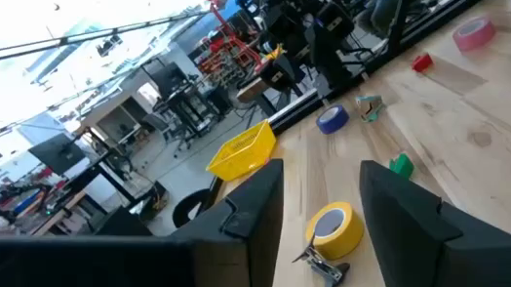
Input: Would you mind estimating how wide the yellow tape roll at (335, 224) is (centimeters)? Roughly is fine.
Output: 6 centimetres
Input: At what distance from the camera does the yellow tape roll at (335, 224) appear (centimeters)? Roughly is fine.
Output: 35 centimetres
